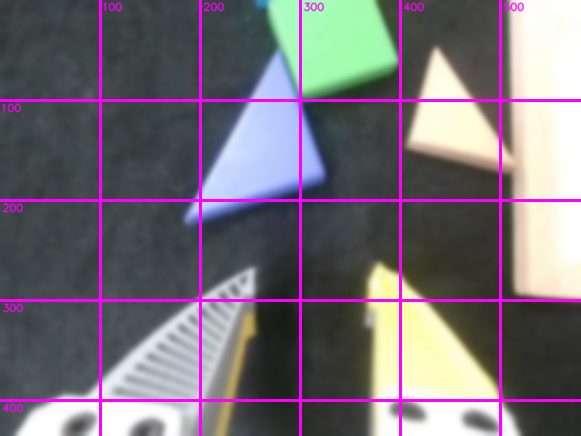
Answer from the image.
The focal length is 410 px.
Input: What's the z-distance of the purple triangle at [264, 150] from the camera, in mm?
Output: 134
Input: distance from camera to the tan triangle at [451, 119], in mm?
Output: 134
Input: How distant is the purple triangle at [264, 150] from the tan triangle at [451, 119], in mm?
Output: 61
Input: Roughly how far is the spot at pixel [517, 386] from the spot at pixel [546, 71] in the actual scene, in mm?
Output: 103
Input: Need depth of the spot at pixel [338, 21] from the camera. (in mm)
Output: 140
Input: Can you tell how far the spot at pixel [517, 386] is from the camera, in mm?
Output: 129
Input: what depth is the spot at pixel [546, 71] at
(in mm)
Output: 138
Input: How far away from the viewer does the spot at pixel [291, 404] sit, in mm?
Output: 132
